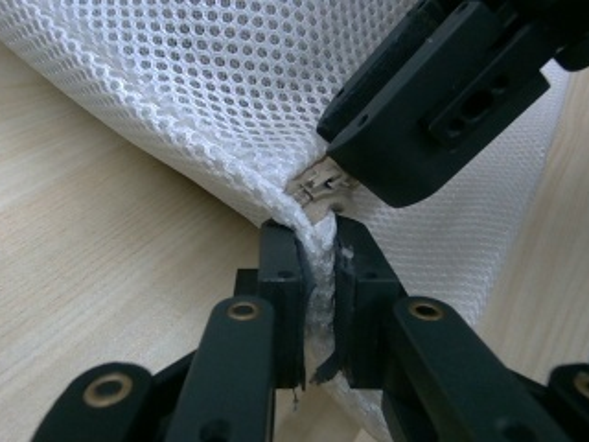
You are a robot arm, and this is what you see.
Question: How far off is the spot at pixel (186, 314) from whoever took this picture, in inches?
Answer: 5.1

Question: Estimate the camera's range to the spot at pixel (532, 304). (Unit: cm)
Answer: 16.5

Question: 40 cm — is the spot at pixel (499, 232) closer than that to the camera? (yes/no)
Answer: Yes.

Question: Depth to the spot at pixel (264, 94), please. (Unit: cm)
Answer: 15.6

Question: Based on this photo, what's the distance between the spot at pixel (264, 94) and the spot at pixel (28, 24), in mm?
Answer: 83

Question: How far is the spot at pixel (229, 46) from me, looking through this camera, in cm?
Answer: 15.4

